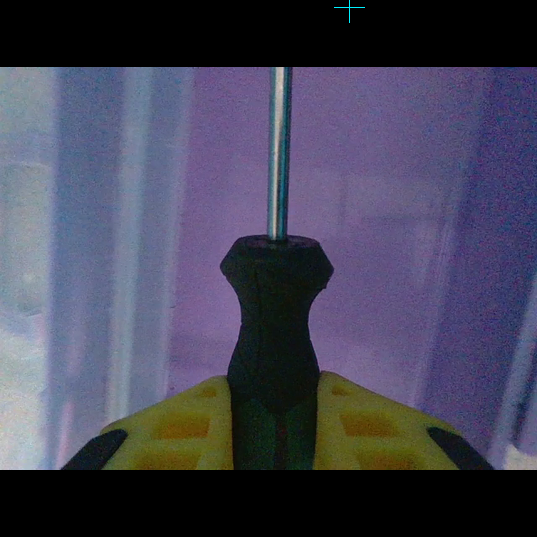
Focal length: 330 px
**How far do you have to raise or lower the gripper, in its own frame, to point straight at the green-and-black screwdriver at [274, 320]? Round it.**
0.03 m up

